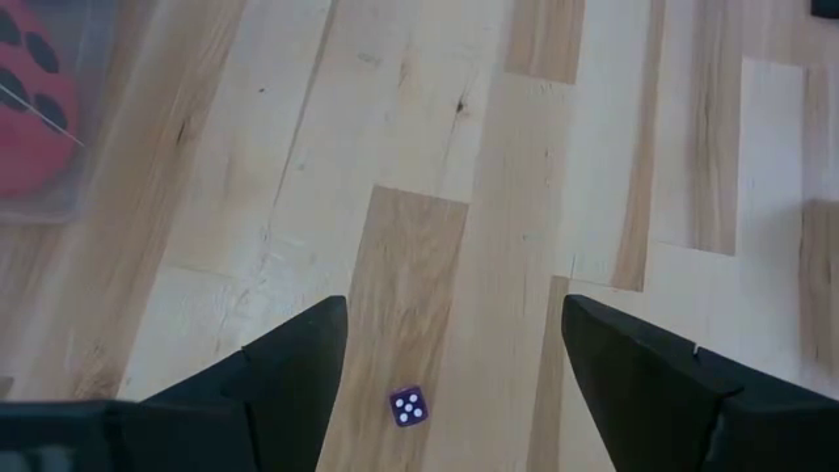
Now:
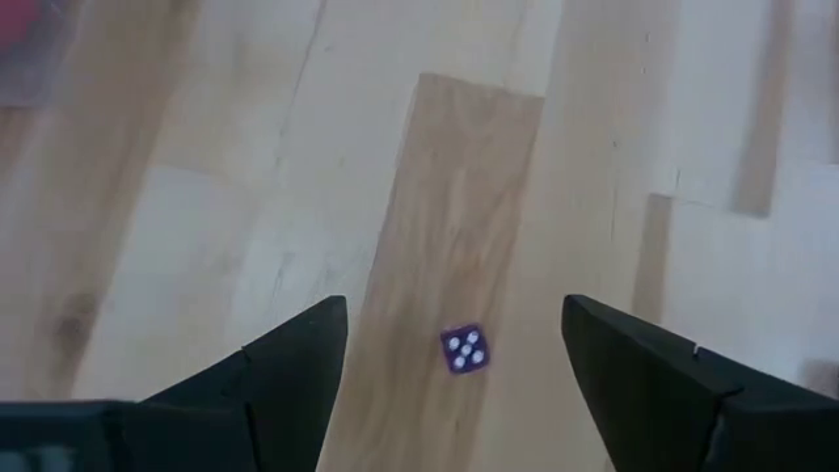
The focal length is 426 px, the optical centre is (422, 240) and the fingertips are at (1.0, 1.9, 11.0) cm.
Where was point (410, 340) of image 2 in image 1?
[368, 399]
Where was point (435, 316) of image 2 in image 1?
[387, 380]
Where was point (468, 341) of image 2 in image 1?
[410, 401]
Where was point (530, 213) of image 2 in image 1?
[460, 294]
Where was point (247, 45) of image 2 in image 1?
[237, 166]
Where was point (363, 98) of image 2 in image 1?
[329, 206]
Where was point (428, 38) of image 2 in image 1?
[378, 157]
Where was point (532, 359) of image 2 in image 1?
[463, 413]
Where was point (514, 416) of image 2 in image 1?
[450, 459]
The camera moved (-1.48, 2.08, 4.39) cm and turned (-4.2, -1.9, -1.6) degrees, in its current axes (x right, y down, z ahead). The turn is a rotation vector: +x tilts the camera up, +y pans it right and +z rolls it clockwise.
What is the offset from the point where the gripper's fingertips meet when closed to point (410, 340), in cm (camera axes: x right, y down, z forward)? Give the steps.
Match in image 1: (368, 399)
Lens distortion: small
Without the rotation = (368, 399) rotated by (4.2, 1.9, 1.6) degrees = (380, 362)
Shift in x = 380 - 410 = -30 px
Pixels from centre = 380 - 422 = -42 px
Depth = (focal length × move right - pixels from centre × move ahead) / shift = (426 × (-1.48) - (-42) × 4.39) / (-30) = (-630.48 - (-184.38)) / (-30) = -446.1 / (-30) = 14.9 cm
Right of the camera = (x - centre x) × depth / focal length = (410 - 422) × 14.9 / 426 = -0.4 cm
Down from the camera = (y - centre y) × depth / focal length = (340 - 240) × 14.9 / 426 = 3.5 cm
From the fingertips = (right, down, depth) - fingertips = (-0.4, 3.5, 14.9) - (1.0, 1.9, 11.0) = (-1.4, 1.6, 3.9) cm
Between the fingers? no
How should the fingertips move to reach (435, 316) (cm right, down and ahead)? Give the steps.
Match in image 1: (387, 380)
Lens distortion: small
Without the rotation = (387, 380) rotated by (4.2, 1.9, 1.6) degrees = (398, 345)
Shift in x = 398 - 435 = -37 px
Pixels from centre = 398 - 422 = -24 px
Depth = (focal length × move right - pixels from centre × move ahead) / shift = (426 × (-1.48) - (-24) × 4.39) / (-37) = (-630.48 - (-105.36)) / (-37) = -525.12 / (-37) = 14.2 cm
Right of the camera = (x - centre x) × depth / focal length = (435 - 422) × 14.2 / 426 = 0.4 cm
Down from the camera = (y - centre y) × depth / focal length = (316 - 240) × 14.2 / 426 = 2.5 cm
From the fingertips = (right, down, depth) - fingertips = (0.4, 2.5, 14.2) - (1.0, 1.9, 11.0) = (-0.6, 0.6, 3.2) cm
Between the fingers? no
